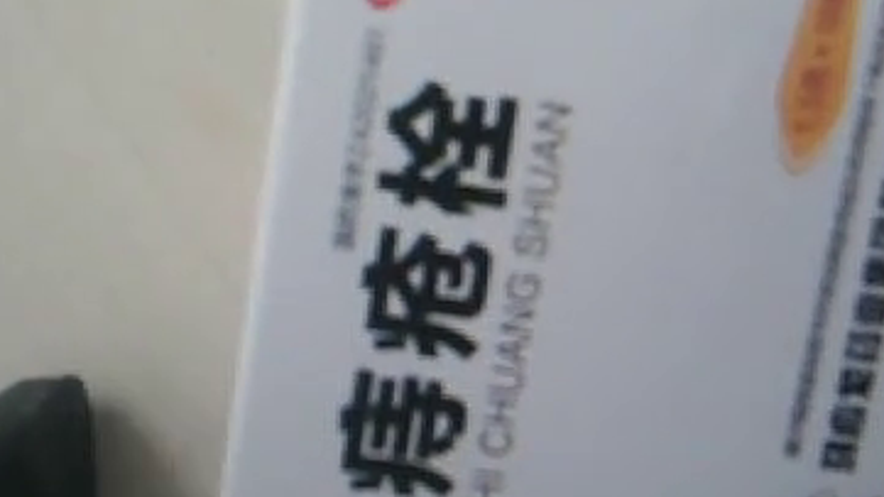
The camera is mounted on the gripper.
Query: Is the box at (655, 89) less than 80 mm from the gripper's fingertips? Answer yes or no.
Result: Yes
